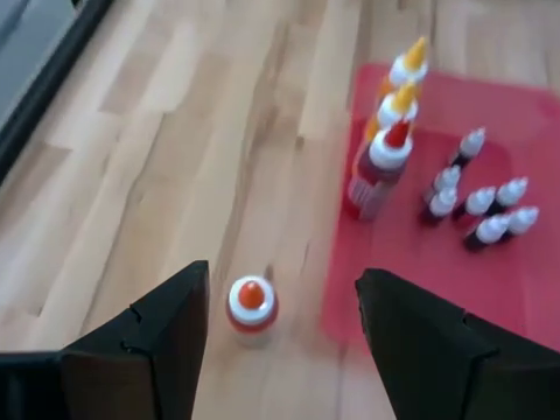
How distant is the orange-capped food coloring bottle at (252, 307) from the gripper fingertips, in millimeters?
Around 138 mm, I'd say.
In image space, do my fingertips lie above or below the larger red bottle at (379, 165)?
In the frame, the fingertips are below the larger red bottle at (379, 165).
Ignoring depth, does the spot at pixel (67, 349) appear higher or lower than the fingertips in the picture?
In the picture, the spot at pixel (67, 349) appears lower than the fingertips.
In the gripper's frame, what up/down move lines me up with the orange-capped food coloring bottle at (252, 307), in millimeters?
In the end effector's frame, the vertical correction needed to align with the orange-capped food coloring bottle at (252, 307) is 83 mm down.
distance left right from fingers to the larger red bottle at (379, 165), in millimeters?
Looks like 83 mm to the right.
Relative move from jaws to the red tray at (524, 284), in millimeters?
Roughly 227 mm to the right, 115 mm down and 192 mm forward.
